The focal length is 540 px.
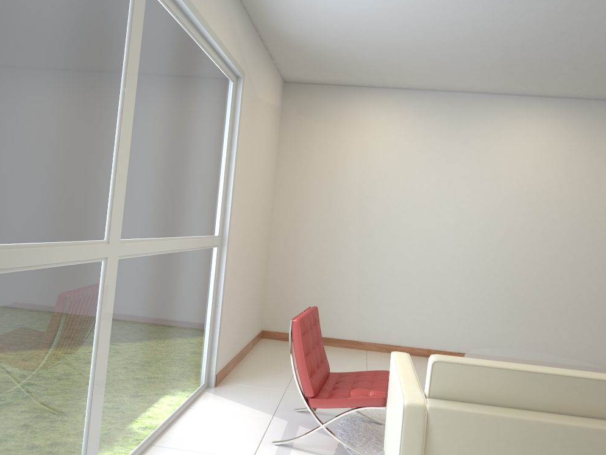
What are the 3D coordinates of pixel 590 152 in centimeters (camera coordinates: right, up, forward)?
(335, 87, 628)

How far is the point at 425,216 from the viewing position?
649cm

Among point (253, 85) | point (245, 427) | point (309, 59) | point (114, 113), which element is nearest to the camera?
point (114, 113)

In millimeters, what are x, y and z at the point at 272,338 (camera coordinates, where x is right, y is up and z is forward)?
(-369, -1354, 6678)

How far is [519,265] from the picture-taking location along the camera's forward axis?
20.9 ft

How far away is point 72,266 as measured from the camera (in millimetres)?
2284

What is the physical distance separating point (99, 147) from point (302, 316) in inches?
73.3

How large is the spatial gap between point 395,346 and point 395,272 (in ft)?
2.85

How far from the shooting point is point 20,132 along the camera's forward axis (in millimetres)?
1848

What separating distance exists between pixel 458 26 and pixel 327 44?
1.28 m

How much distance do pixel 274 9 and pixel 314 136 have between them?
93.4 inches

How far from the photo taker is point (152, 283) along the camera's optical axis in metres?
3.19

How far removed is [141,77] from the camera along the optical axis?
2.75 meters

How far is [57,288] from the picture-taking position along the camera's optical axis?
7.19 ft

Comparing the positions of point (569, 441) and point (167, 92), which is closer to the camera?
point (569, 441)

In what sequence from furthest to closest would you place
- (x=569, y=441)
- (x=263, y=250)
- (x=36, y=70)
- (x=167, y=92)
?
(x=263, y=250), (x=167, y=92), (x=569, y=441), (x=36, y=70)

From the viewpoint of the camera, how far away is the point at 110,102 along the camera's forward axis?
2.46m

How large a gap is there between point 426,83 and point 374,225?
178 centimetres

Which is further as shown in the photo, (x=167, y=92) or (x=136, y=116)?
(x=167, y=92)

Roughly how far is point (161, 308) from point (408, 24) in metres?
3.05

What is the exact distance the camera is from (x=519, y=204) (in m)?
6.37

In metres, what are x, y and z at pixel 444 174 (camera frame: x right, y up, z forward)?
(1.69, 0.64, 6.47)

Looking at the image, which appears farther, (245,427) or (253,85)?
(253,85)
